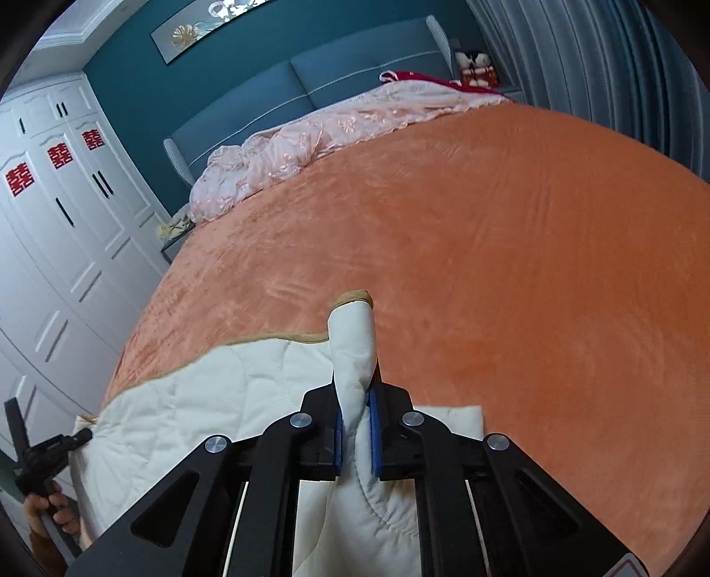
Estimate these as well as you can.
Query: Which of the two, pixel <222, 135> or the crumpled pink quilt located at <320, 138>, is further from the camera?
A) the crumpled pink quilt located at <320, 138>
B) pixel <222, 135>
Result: B) pixel <222, 135>
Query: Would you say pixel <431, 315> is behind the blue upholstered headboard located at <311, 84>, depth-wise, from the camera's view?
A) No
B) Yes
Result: A) No
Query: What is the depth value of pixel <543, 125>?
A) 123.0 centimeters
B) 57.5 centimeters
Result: B) 57.5 centimeters
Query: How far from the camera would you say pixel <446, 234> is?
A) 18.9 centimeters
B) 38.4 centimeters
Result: B) 38.4 centimeters
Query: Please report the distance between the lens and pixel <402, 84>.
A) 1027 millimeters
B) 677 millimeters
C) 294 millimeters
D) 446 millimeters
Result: A) 1027 millimeters
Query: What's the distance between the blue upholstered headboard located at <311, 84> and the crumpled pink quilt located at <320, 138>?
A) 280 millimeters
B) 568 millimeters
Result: B) 568 millimeters
